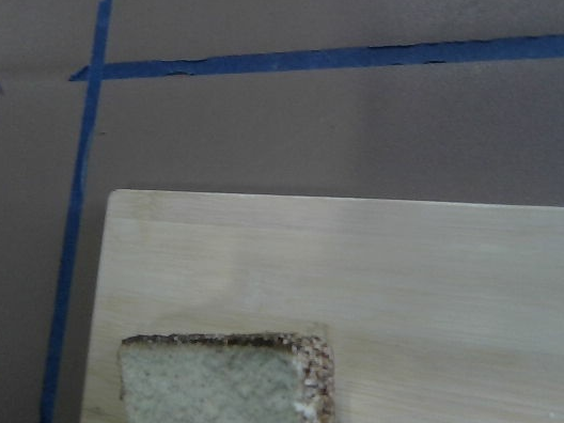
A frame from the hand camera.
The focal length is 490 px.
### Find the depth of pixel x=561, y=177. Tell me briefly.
Somewhere near 0.21 meters.

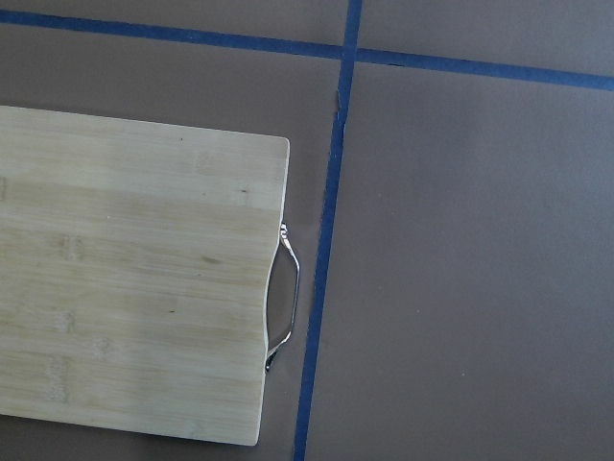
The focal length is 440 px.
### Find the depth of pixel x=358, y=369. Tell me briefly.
Somewhere near 0.36 meters.

